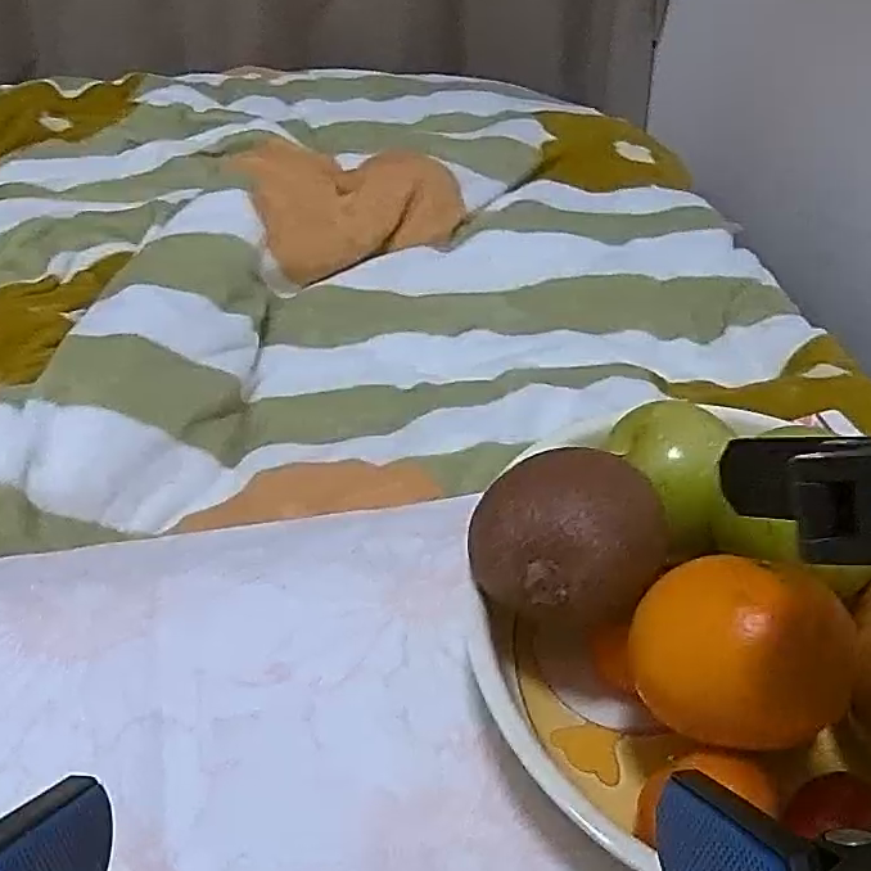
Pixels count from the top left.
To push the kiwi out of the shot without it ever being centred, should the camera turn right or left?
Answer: Left.
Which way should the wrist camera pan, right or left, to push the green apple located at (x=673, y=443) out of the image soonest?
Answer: Left.
